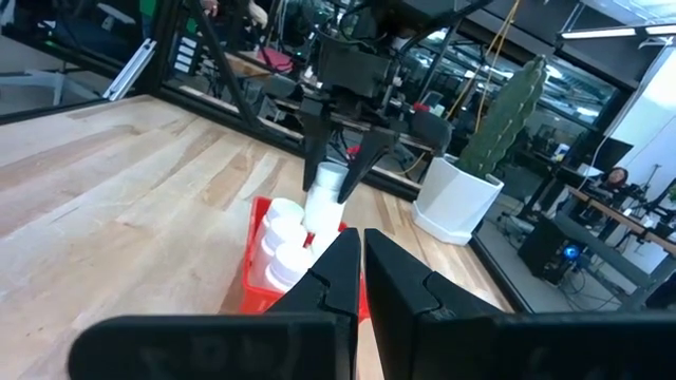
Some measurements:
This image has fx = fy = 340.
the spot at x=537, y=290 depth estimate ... 2.9 m.
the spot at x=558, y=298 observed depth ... 2.9 m.
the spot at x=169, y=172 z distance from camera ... 0.5 m.
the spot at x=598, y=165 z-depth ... 3.4 m.
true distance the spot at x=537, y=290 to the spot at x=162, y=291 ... 3.2 m.
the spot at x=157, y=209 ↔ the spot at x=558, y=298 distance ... 3.4 m.
